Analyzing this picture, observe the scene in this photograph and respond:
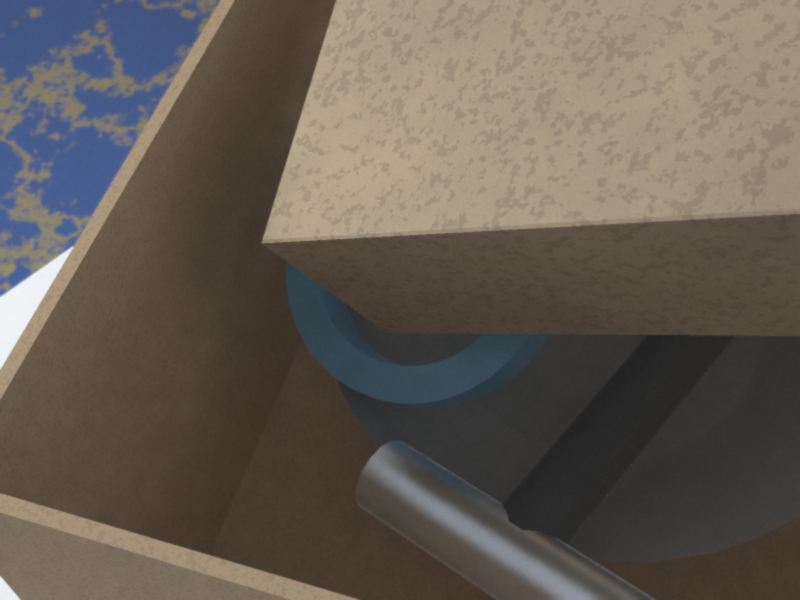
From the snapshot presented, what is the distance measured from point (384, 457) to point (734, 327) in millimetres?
130

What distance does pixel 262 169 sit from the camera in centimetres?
45.6

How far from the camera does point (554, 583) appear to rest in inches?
13.74

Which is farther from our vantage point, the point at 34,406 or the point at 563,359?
the point at 563,359

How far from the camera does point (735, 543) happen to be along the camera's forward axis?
0.40 meters

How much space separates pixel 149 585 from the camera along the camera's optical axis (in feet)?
0.96

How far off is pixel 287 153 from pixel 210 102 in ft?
0.30

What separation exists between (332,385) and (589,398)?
14.6 cm

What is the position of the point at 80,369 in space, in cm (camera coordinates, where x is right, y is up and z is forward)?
(-9.6, -2.1, 34.2)

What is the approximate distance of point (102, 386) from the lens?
360 mm

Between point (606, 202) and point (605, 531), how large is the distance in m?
0.17

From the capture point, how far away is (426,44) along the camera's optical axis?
33.7 cm

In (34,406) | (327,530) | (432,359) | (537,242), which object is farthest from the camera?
(327,530)

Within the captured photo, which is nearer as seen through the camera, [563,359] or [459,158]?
[459,158]

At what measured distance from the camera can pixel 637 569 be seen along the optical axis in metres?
0.49

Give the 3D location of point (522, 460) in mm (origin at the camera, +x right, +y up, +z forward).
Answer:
(47, -61, 437)

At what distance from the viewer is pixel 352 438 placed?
0.54 m

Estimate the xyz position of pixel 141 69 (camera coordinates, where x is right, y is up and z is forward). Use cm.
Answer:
(-44.1, 39.3, 194.6)

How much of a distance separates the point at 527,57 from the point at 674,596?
27.4 centimetres

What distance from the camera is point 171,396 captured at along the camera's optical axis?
1.371 ft

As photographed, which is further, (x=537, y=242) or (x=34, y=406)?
(x=34, y=406)

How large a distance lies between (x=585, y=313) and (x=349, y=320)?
13.5 centimetres

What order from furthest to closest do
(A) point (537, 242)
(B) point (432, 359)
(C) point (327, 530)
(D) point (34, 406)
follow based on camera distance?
(C) point (327, 530)
(B) point (432, 359)
(D) point (34, 406)
(A) point (537, 242)
